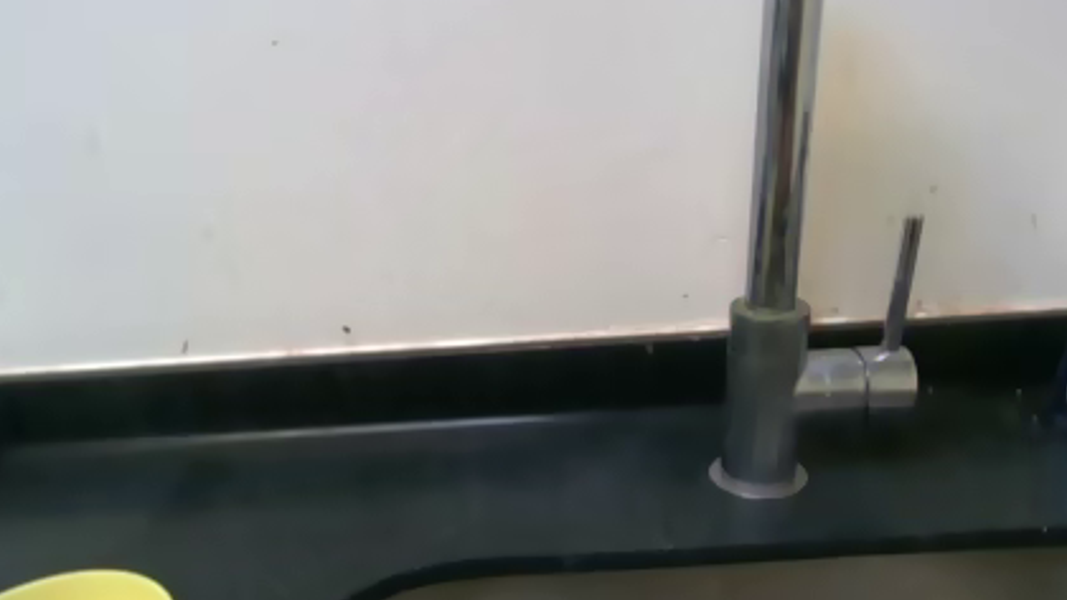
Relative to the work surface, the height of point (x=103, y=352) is 5.8 cm.
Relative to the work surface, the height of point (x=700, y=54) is 19.6 cm.
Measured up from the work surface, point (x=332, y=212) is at 12.9 cm.
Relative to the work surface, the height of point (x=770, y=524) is 0.0 cm.
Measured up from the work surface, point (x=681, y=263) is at 8.3 cm.
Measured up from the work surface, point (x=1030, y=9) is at 20.3 cm.
